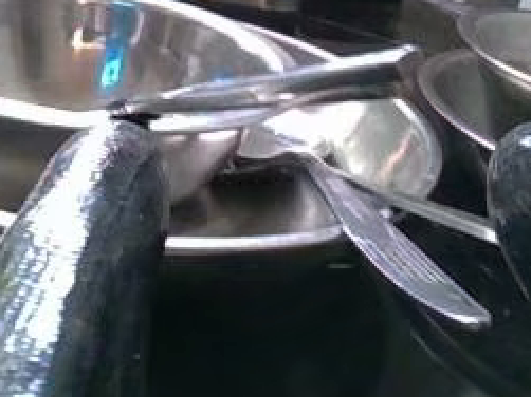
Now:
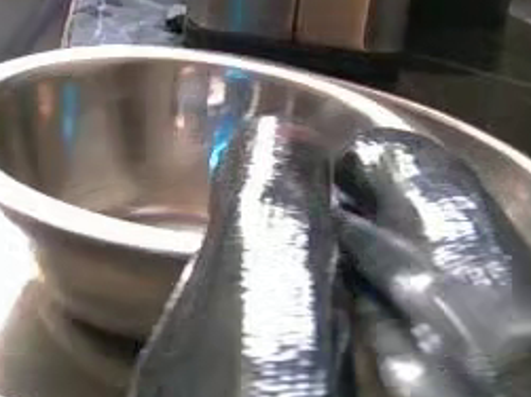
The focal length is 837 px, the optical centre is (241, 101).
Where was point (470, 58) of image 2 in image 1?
[362, 23]
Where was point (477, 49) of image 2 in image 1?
[373, 18]
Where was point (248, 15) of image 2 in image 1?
out of view
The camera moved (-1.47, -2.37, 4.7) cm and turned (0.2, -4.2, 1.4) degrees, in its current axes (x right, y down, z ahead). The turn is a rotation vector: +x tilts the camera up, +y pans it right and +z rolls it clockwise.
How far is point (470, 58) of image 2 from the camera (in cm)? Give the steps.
Match in image 1: (362, 23)
Lens distortion: small
Corrected for the turn = (362, 23) rotated by (-0.2, 4.2, -1.4) degrees = (423, 21)
Disparity in x = 423 − 470 = -47 px
Pixels from centre = 423 − 241 = 182 px
Depth = (focal length × move right − pixels from centre × move ahead) ÷ disparity = (837 × (-1.47) − 182 × 4.7) ÷ (-47) = (-1230.39 − 855.4) ÷ (-47) = -2085.79 ÷ (-47) = 44.4 cm
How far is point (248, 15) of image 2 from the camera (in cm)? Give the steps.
Match in image 1: out of view, so can't triangulate
Depth by eye ≈ 39.7 cm
